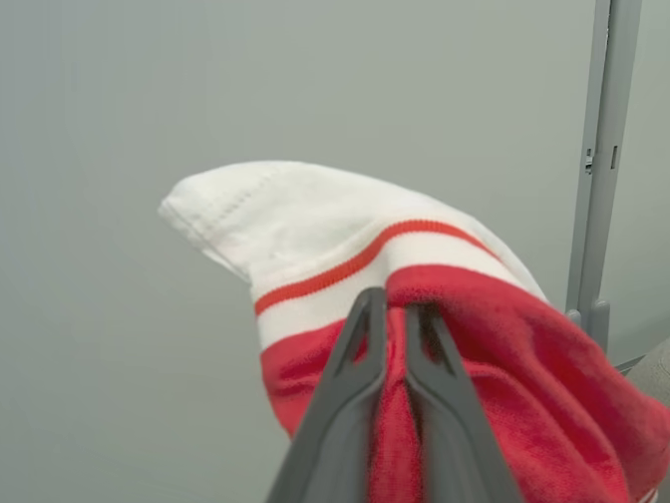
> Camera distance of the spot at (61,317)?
0.490 m
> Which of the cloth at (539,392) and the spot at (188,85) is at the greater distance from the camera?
the spot at (188,85)
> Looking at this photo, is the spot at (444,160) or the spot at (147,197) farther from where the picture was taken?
the spot at (444,160)
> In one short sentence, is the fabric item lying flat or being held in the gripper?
The fabric item is being held in the gripper.
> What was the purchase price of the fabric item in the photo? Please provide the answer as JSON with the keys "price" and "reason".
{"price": null, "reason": "The purchase price cannot be determined from the photo."}
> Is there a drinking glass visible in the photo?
No, there is not.
